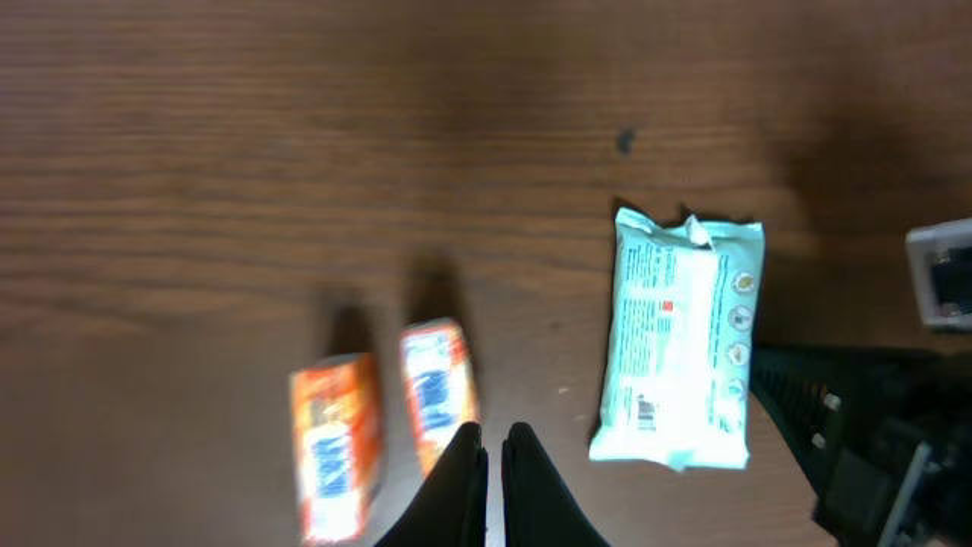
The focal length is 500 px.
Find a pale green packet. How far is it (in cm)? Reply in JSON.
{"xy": [687, 266], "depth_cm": 26.5}
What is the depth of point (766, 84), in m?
0.287
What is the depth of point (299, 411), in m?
0.209
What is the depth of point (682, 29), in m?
0.284
